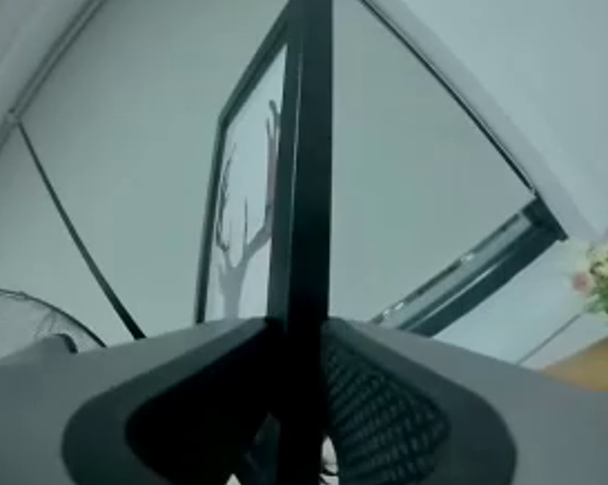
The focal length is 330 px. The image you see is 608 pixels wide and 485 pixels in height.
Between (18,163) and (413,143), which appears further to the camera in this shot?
(18,163)

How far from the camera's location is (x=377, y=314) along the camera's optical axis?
1261 mm

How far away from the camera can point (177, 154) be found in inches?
51.30

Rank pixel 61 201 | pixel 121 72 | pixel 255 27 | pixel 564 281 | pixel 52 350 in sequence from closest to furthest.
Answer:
pixel 52 350 → pixel 564 281 → pixel 255 27 → pixel 121 72 → pixel 61 201

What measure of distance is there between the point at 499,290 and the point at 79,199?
1920 mm

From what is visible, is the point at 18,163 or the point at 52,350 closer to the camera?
the point at 52,350

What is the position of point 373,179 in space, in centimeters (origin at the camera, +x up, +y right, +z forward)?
(21.6, 24.3, 114.6)

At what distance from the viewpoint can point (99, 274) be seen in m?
1.546

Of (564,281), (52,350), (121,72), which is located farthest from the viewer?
(121,72)

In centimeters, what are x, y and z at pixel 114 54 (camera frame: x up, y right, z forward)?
(84.0, -90.3, 126.7)

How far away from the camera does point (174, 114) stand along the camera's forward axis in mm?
1264

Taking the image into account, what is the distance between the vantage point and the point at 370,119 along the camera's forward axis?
3.592ft

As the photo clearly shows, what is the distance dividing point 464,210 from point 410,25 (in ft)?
2.123

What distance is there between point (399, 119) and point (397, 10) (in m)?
0.369

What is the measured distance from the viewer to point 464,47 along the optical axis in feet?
2.615

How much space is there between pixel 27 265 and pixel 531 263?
8.417ft

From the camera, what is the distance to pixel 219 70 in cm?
117.4

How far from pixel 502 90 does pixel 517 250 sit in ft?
2.206

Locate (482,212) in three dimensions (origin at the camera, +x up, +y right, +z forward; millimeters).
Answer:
(82, 611, 1084)

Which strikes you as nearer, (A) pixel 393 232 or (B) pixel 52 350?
(B) pixel 52 350

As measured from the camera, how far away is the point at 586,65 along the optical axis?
72.1cm

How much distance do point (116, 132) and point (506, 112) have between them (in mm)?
1550

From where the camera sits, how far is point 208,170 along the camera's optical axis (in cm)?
128.4
